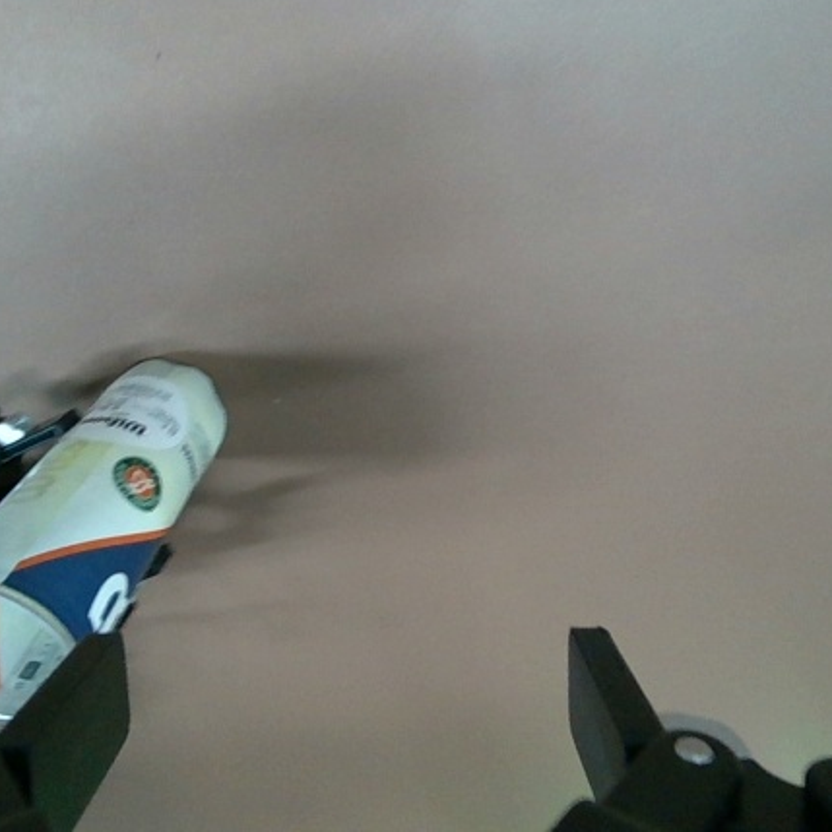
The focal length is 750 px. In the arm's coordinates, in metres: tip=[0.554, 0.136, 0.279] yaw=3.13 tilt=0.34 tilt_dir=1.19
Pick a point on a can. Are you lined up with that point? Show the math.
Can: pixel (64, 524)
Where the gripper would land: (437, 262)
Offset right in the picture: about -0.149 m
Offset up in the picture: about -0.072 m
Picture right, in the arm's axes = (cos(yaw), sin(yaw)) = (cos(3.13), sin(3.13)) = (-1.000, 0.012)
Picture up, in the arm's axes = (-sin(yaw), cos(yaw)) = (-0.012, -1.000)
Move = offset right * picture right + offset up * picture up = -0.149 * (-1.000, 0.012) + (-0.072) * (-0.012, -1.000) = (0.150, 0.070) m
Goal = tip + move = (0.554, 0.136) + (0.150, 0.070) = (0.704, 0.206) m
Distance to move = sqrt(0.150^2 + 0.070^2) = 0.166 m
Lined up (within 0.02 m)? 0.166 >= 0.02, so no
